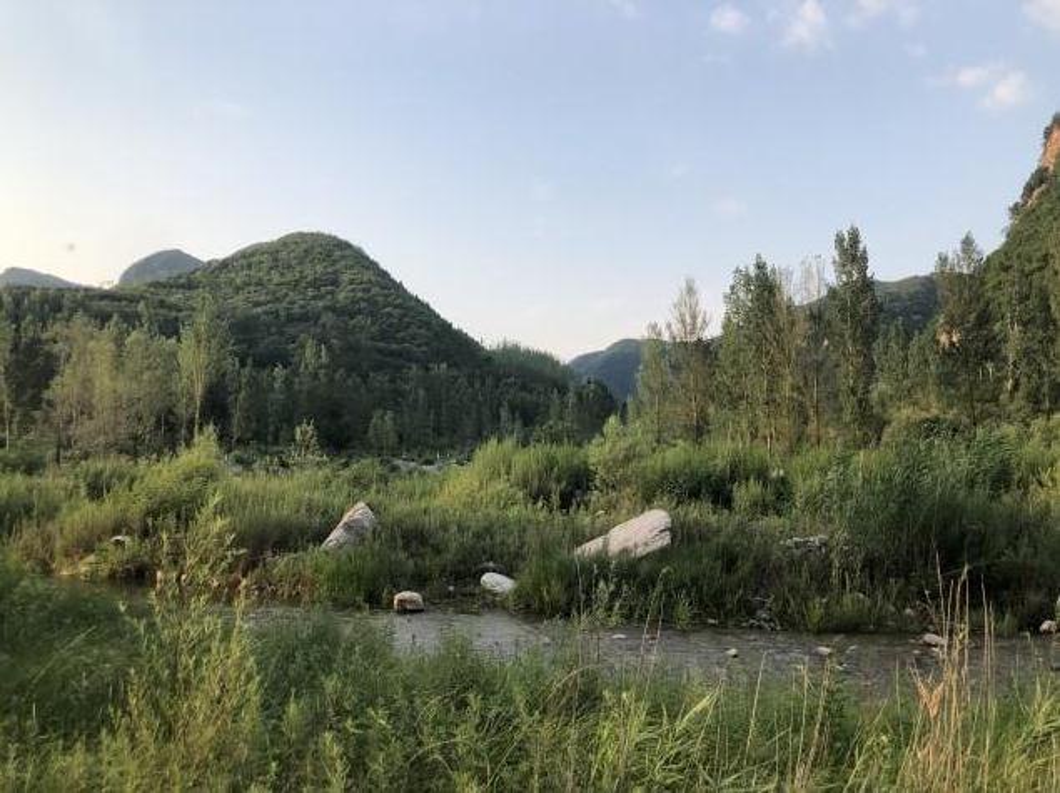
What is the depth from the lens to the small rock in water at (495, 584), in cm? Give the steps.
Edges: (480, 577), (515, 588)
Actual size across the view ≈ 35.0 cm
Size in pixels = √((515 - 480)² + (588 - 577)²) = 37 px
Focal length ≈ 800 px
Distance from the camera = focal length × actual size / size in pixels = 800 × 35.0 / 37 = 756.8 cm
